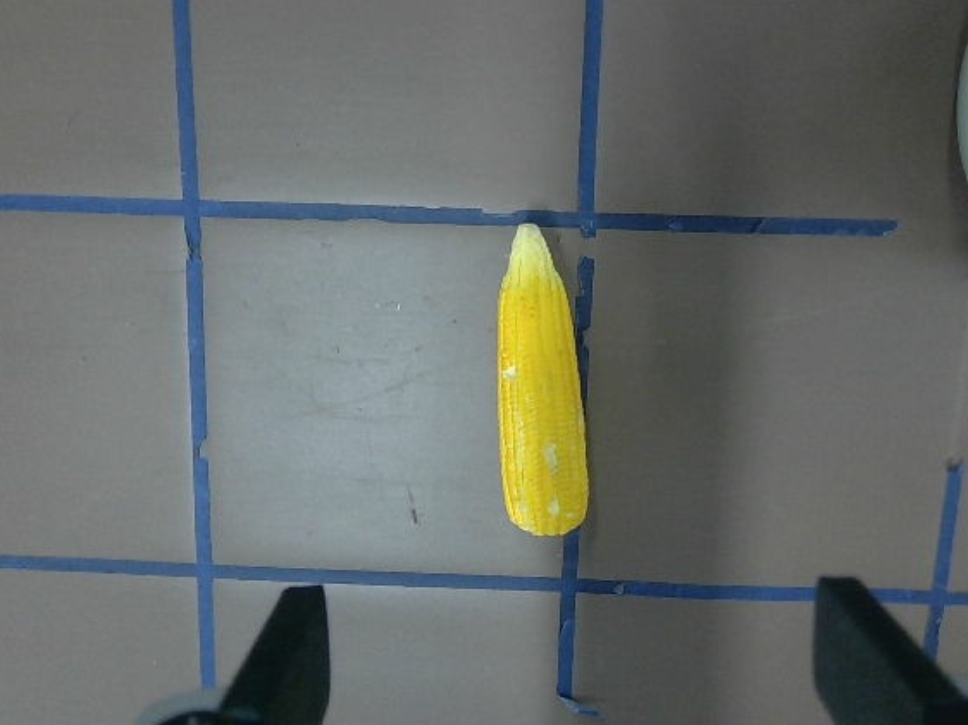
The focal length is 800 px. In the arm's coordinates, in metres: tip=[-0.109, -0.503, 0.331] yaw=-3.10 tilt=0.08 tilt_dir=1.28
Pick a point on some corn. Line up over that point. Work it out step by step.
Corn: at (541, 427)
Going straight down, the gripper lands at: (537, 324)
Error right in the picture ≈ 0.003 m
Error up in the picture ≈ -0.058 m
Picture right, in the arm's axes = (cos(yaw), sin(yaw)) = (cos(-3.10), sin(-3.10)) = (-0.999, -0.042)
Picture up, in the arm's axes = (-sin(yaw), cos(yaw)) = (0.042, -0.999)
Move = error right × picture right + error up × picture up = 0.003 × (-0.999, -0.042) + (-0.058) × (0.042, -0.999) = (-0.005, 0.058) m
Target = tip + move = (-0.109, -0.503) + (-0.005, 0.058) = (-0.114, -0.445) m
Length of the move = √((-0.005)² + 0.058²) = 0.058 m
Lined up already (within 0.02 m)? 0.058 ≥ 0.02, so no
